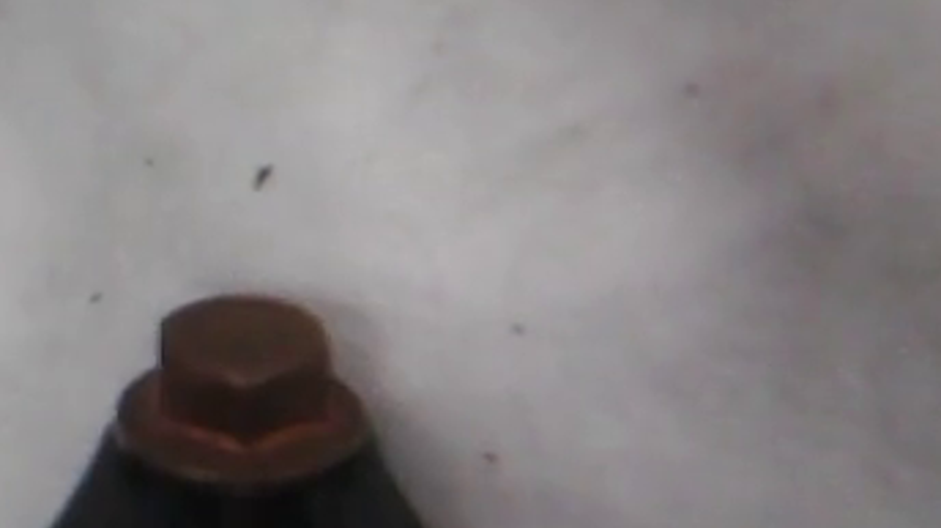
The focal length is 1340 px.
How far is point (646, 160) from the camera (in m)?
0.105
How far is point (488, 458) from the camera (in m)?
0.115
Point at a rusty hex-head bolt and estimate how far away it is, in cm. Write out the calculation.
Location: (247, 406)
Endpoints: (118, 428), (328, 368)
Span in pixels = √((328 − 118)² + (428 − 368)²) = 218 px
Physical span ≈ 1.8 cm
Depth = focal length × physical span / span in pixels = 1340 × 1.8 / 218 = 11.1 cm
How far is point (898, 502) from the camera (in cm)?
10.6
